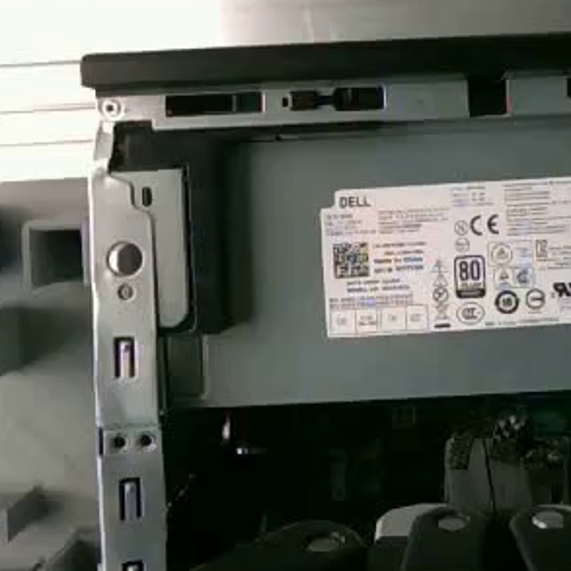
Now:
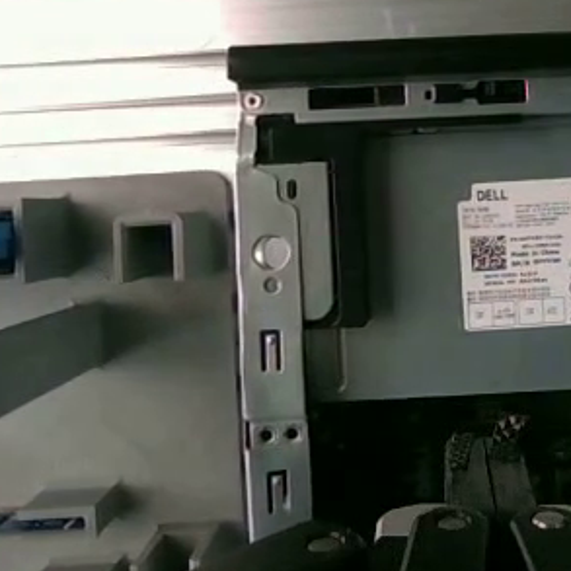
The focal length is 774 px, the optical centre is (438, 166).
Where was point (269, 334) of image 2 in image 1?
[124, 341]
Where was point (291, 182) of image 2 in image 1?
[146, 189]
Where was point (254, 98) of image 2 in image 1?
[112, 105]
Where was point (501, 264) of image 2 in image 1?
[364, 271]
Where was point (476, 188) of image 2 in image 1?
[339, 194]
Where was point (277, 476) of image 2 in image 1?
[130, 483]
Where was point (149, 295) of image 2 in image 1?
[63, 299]
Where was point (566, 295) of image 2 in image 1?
[429, 302]
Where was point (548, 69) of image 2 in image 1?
[406, 75]
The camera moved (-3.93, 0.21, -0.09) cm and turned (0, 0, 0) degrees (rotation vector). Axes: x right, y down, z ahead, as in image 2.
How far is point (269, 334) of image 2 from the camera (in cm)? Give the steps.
Same point in image 1: (124, 341)
Lens distortion: small
Without the rotation = (124, 341) rotated by (0, 0, 0) degrees = (124, 341)
Parallax in x = 124 - 269 = -145 px
Pixels from centre = 124 - 438 = -314 px
Depth = (focal length * move right - pixels from centre * move ahead) / parallax = (774 * (-3.93) - (-314) * (-0.09)) / (-145) = (-3041.82 - 28.26) / (-145) = -3070.08 / (-145) = 21.2 cm
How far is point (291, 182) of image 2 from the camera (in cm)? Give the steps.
Same point in image 1: (146, 189)
Lens distortion: small
Without the rotation = (146, 189) rotated by (0, 0, 0) degrees = (146, 189)
Parallax in x = 146 - 291 = -145 px
Pixels from centre = 146 - 438 = -292 px
Depth = (focal length * move right - pixels from centre * move ahead) / parallax = (774 * (-3.93) - (-292) * (-0.09)) / (-145) = (-3041.82 - 26.28) / (-145) = -3068.1 / (-145) = 21.2 cm
